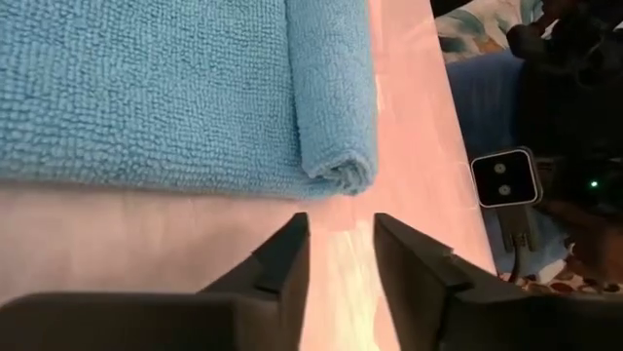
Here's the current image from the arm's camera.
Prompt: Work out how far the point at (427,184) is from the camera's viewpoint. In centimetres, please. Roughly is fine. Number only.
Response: 21

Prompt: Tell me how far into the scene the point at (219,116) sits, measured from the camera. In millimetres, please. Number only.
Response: 106

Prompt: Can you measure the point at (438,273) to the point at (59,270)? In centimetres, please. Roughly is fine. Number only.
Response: 9

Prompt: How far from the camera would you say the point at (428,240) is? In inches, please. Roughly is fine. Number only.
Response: 3

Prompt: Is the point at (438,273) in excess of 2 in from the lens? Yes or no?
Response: yes

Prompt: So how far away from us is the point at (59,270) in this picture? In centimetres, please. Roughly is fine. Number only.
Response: 7

